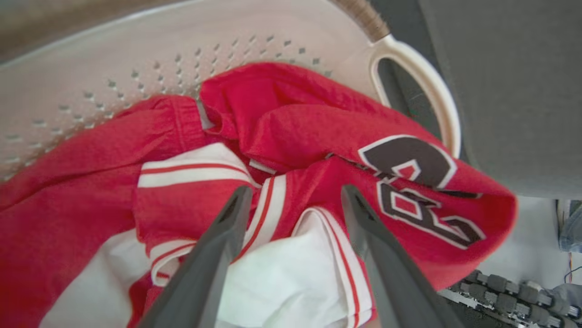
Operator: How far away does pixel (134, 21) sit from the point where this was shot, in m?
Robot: 0.107 meters.
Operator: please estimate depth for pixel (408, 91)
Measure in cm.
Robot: 26.5 centimeters.
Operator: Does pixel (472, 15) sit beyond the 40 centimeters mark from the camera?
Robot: No.
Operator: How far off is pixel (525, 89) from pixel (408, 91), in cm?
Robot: 10.8 centimeters.
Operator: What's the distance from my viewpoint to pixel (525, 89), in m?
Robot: 0.181 meters.
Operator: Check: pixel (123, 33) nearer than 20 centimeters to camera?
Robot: Yes.
